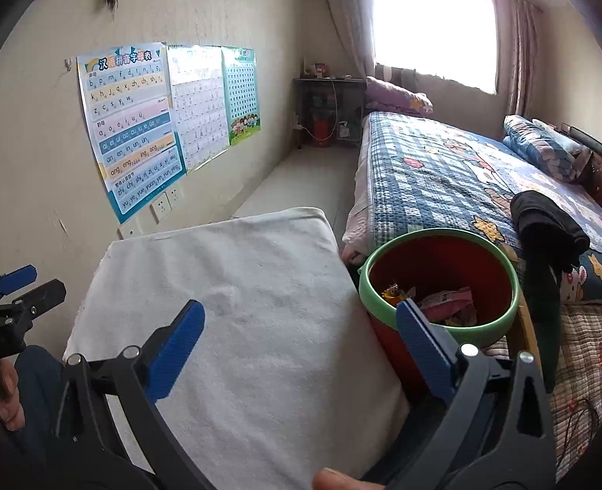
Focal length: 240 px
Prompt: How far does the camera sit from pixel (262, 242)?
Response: 46.0 cm.

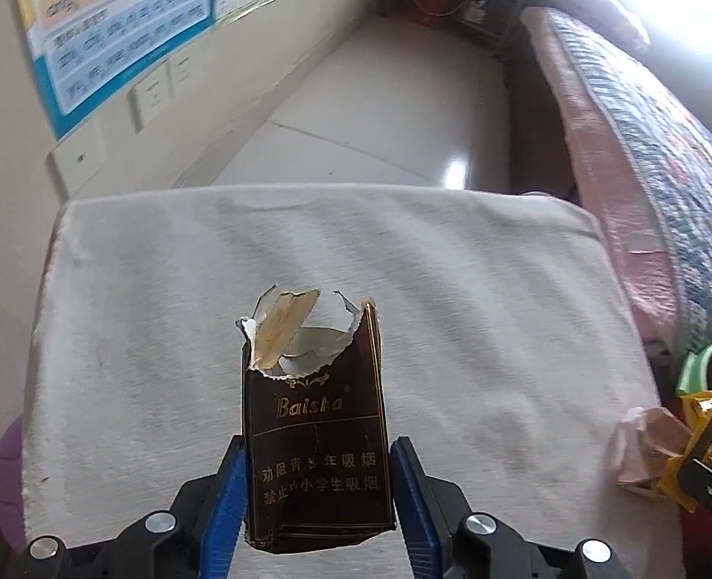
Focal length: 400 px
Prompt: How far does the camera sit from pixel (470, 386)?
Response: 26.8 cm.

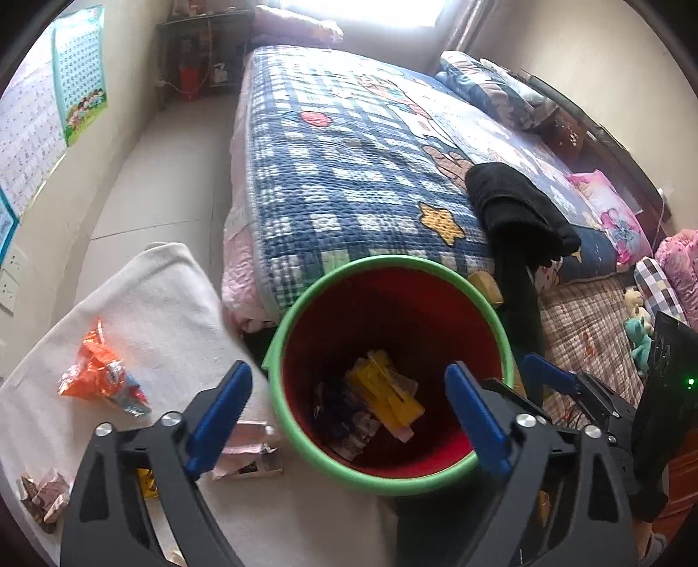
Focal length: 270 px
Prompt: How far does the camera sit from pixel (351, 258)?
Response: 32.1 cm.

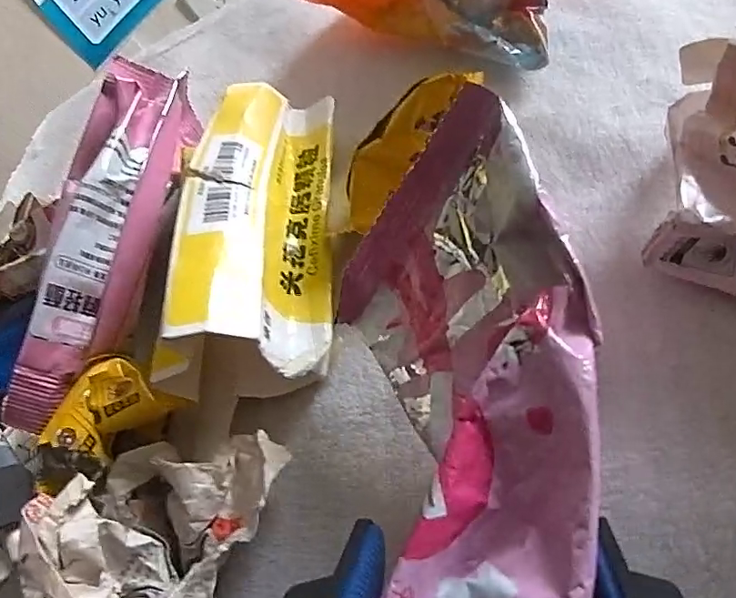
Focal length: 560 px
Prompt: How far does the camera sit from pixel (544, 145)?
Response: 18.6 cm.

